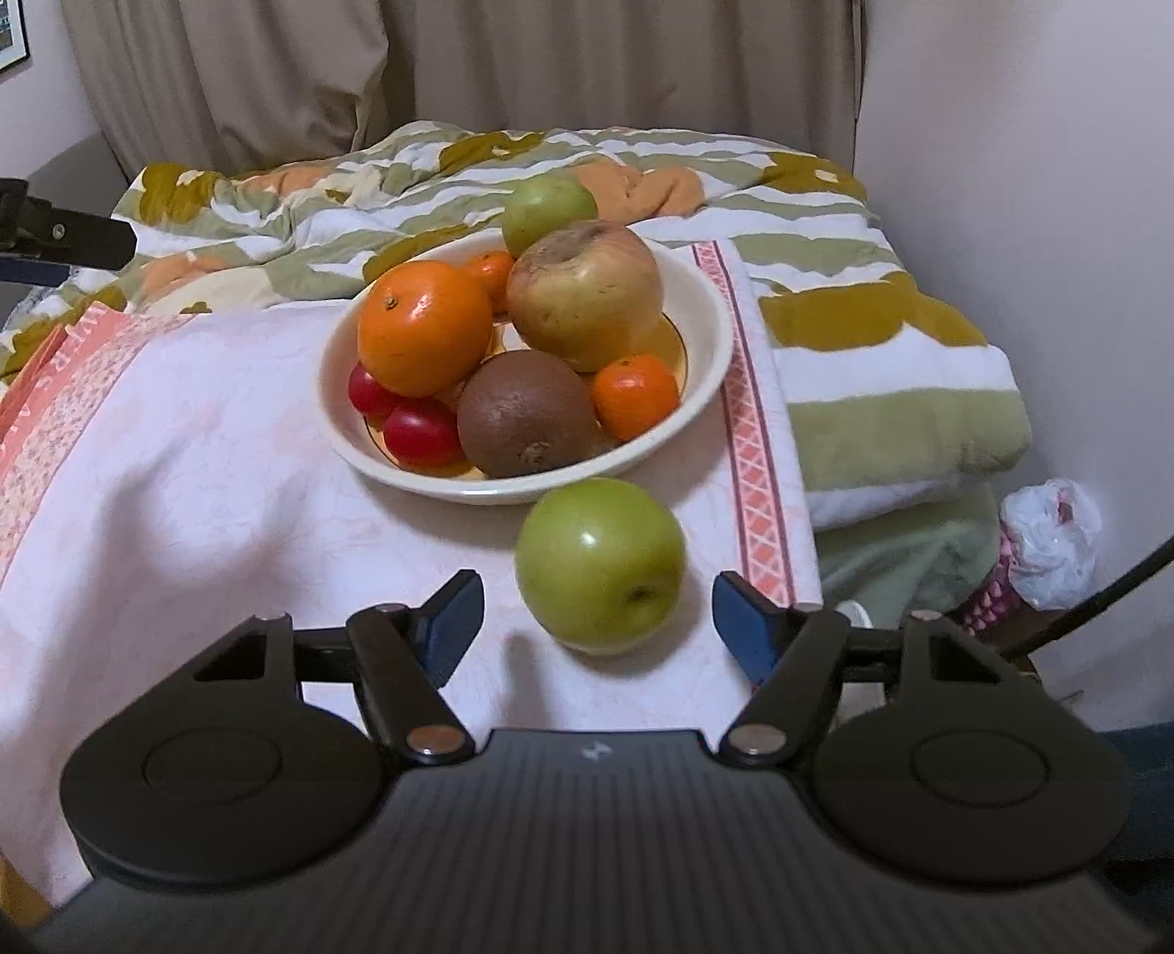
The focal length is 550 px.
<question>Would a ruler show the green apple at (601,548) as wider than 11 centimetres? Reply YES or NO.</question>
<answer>NO</answer>
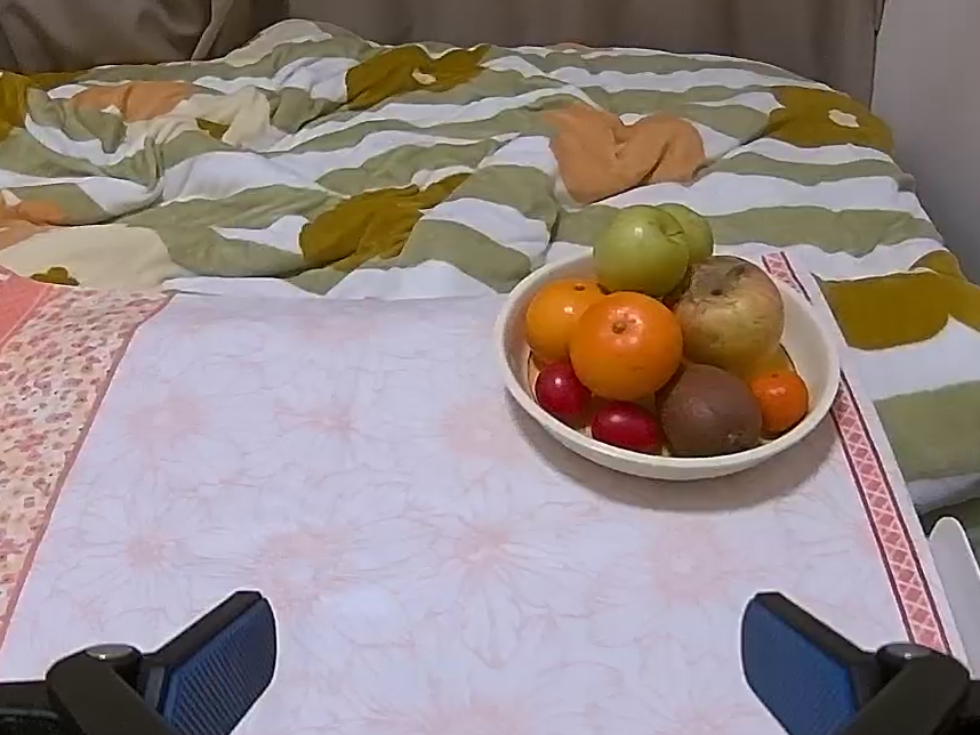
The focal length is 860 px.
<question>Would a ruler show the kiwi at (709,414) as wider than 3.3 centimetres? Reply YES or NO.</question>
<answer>YES</answer>
